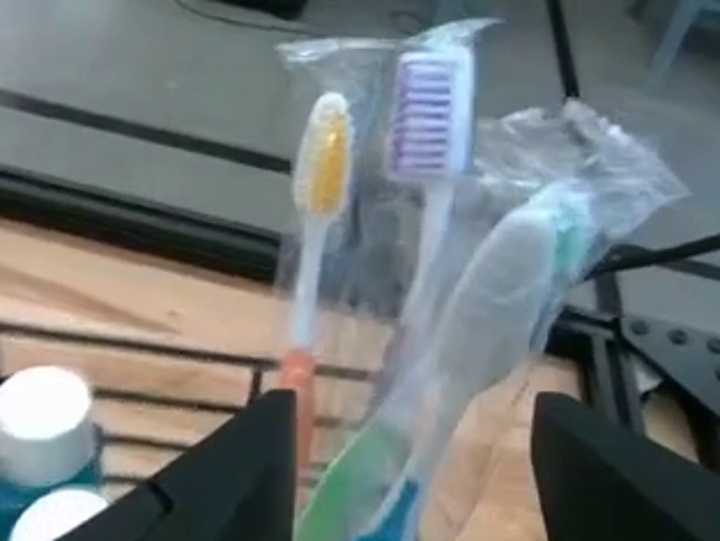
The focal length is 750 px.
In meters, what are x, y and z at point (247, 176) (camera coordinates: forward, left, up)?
(1.954, 0.295, 0.245)

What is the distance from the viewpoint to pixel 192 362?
328mm

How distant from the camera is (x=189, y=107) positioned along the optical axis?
2152mm

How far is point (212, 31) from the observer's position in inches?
100.39

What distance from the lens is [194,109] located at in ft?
7.046

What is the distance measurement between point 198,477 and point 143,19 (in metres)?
2.687

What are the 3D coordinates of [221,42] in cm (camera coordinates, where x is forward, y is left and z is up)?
(250.4, 46.2, 75.8)

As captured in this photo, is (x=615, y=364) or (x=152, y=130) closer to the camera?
(x=615, y=364)

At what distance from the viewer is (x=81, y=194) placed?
1.219 ft

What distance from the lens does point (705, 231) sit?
222.8 centimetres

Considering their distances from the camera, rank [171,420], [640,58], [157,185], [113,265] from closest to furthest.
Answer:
[171,420] < [113,265] < [157,185] < [640,58]

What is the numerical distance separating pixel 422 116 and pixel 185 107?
210.4 centimetres

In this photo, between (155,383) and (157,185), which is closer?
(155,383)

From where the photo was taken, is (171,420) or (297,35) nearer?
(171,420)

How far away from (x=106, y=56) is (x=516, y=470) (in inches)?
88.91

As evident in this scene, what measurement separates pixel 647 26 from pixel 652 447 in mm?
3806

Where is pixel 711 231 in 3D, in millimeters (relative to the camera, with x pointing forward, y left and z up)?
(2234, -1042, 114)

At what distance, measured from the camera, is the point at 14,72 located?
2.107 meters

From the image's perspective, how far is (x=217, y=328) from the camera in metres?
0.347

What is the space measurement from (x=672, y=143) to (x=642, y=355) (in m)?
2.497

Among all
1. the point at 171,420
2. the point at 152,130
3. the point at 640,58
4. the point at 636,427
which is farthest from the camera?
the point at 640,58

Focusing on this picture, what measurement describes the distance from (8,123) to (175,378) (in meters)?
1.852

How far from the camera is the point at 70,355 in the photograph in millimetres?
317
